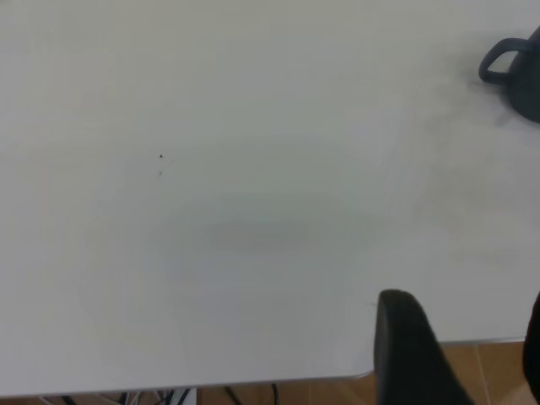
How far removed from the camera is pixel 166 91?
23.15 inches

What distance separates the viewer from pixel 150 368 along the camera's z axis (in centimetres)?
46.0

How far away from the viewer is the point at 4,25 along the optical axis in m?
0.634

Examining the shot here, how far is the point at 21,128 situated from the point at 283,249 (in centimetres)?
31.9

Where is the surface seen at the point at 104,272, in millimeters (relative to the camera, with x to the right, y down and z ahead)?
(-164, 61, 498)

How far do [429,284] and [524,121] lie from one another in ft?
0.718

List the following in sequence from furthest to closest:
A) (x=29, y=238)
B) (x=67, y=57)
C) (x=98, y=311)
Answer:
1. (x=67, y=57)
2. (x=29, y=238)
3. (x=98, y=311)

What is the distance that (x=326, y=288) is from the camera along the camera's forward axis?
0.487 metres

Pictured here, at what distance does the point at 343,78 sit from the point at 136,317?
342 mm

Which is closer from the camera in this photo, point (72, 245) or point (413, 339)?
point (413, 339)

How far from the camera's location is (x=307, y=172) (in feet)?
1.773

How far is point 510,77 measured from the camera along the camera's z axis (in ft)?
1.800

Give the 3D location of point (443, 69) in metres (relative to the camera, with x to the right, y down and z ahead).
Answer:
(0.191, -0.159, 0.594)

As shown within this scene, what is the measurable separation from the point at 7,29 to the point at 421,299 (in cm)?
57.0

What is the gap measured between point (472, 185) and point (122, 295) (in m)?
0.362

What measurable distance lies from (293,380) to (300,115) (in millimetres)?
280

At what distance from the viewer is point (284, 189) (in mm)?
532

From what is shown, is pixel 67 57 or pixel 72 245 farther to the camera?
pixel 67 57

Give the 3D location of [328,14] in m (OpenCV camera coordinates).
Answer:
(0.064, -0.236, 0.632)

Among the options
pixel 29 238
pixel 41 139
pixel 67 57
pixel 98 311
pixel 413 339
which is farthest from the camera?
pixel 67 57

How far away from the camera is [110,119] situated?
573 mm

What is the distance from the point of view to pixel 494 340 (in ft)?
1.527

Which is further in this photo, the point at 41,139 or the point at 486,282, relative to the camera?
the point at 41,139
